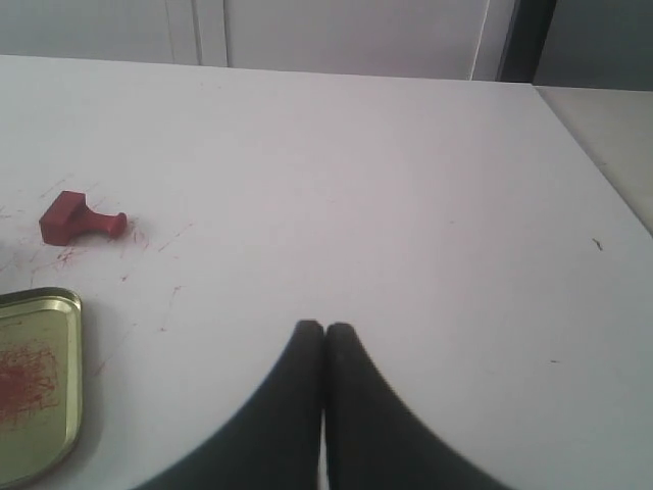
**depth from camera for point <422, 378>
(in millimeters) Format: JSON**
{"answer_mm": 311}

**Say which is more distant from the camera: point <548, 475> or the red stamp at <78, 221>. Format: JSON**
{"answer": "red stamp at <78, 221>"}

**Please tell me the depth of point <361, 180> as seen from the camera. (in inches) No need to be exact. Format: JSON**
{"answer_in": 19}

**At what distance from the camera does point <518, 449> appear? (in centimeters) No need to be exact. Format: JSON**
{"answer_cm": 27}

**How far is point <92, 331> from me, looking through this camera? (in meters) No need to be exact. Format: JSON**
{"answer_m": 0.33}

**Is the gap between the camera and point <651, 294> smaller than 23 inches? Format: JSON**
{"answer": true}

